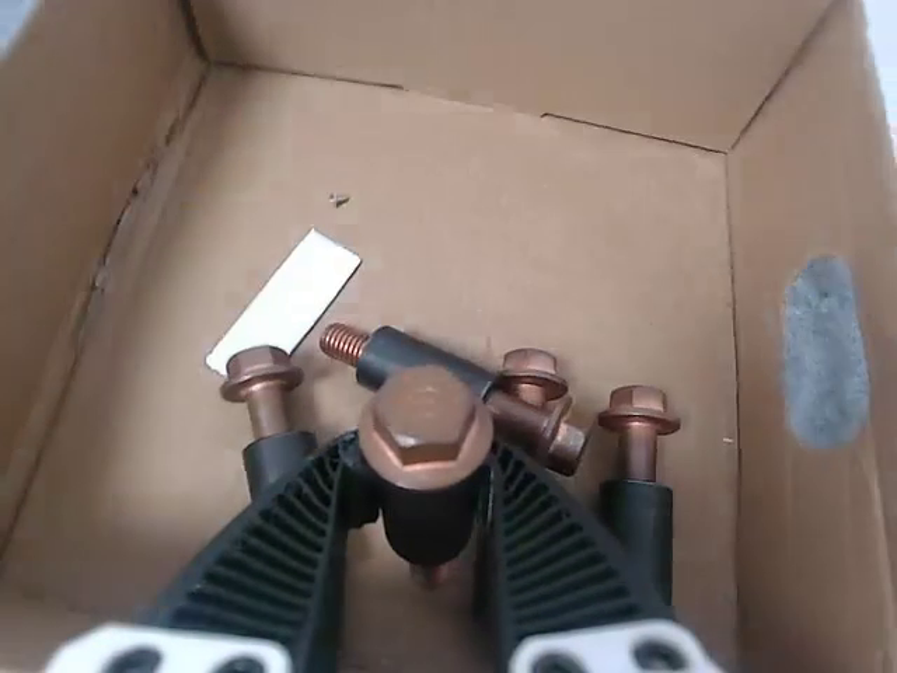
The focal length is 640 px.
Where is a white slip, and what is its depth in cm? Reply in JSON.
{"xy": [288, 307], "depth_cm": 18.4}
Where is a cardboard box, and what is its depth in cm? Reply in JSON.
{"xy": [491, 58], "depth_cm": 20.0}
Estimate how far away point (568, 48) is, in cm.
19.4
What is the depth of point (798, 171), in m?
0.19
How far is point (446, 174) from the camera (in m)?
0.21
